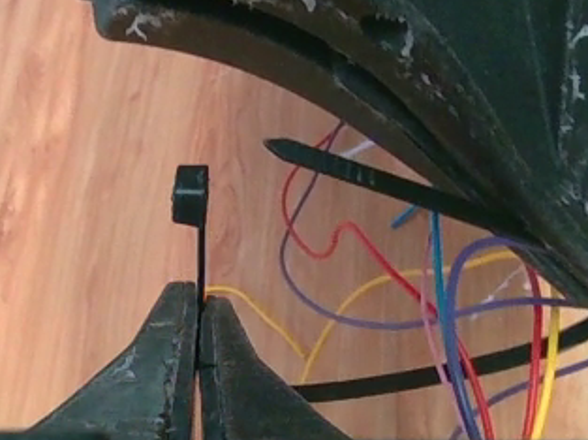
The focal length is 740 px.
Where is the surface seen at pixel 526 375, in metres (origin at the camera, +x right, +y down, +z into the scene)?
(0.074, 0.050, 0.246)

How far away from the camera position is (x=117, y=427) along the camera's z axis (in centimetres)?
7.8

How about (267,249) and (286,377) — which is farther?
(267,249)

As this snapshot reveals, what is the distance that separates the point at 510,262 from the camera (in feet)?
0.859

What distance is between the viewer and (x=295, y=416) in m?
0.085

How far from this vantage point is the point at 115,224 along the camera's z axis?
394 millimetres

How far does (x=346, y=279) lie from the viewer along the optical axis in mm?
297

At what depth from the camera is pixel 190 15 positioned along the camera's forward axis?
0.127 m

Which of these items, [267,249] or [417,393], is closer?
[417,393]

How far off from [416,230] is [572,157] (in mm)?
148

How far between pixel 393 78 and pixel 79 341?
11.57 inches

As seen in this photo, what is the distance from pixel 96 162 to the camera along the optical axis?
42.5 centimetres

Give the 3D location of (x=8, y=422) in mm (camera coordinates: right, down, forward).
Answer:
(-157, 112, 388)

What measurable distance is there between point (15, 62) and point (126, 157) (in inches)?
7.32

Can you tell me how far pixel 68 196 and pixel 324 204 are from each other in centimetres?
18.6

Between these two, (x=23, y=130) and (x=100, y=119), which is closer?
(x=100, y=119)

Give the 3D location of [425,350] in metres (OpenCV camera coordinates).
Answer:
(0.046, 0.046, 0.267)

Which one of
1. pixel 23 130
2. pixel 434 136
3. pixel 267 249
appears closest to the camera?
pixel 434 136

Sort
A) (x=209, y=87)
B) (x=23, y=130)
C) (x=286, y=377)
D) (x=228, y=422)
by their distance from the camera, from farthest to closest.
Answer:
1. (x=23, y=130)
2. (x=209, y=87)
3. (x=286, y=377)
4. (x=228, y=422)

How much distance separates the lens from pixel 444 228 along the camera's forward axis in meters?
0.280

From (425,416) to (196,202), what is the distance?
0.568ft

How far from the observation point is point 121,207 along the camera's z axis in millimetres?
397

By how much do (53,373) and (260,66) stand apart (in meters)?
0.290
